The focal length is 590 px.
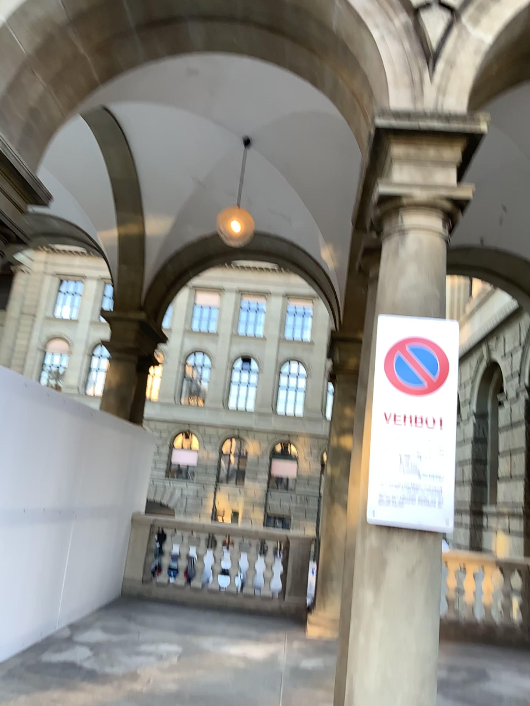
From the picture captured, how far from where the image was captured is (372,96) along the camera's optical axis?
12.3 ft

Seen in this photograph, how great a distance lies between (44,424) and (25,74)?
259 cm

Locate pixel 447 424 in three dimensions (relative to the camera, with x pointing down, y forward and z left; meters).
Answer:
(0.38, 2.85, -0.89)

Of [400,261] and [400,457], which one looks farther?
[400,261]

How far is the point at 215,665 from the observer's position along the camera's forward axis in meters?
4.98

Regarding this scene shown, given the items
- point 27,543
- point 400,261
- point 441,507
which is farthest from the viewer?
point 27,543

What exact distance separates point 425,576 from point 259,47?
369 cm

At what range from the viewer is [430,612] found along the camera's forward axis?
2627mm

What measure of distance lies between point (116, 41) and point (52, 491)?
3.61m

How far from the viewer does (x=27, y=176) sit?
4211mm

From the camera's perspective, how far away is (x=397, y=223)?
322cm

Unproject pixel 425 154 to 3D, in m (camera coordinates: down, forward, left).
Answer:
(-1.05, 3.24, -0.89)

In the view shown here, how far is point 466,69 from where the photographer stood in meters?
3.39

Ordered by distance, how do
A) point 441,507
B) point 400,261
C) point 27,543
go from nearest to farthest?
point 441,507
point 400,261
point 27,543

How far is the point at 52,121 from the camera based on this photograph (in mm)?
4457

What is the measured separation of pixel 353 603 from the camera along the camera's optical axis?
2.80m

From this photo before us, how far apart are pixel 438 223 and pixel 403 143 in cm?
52

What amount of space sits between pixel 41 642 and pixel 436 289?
4.23m

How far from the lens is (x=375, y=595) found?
2725 mm

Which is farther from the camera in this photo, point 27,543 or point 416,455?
point 27,543

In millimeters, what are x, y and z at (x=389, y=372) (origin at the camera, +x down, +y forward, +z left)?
(134, 2932, -624)

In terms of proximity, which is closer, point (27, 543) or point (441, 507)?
point (441, 507)

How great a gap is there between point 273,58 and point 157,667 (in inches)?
191
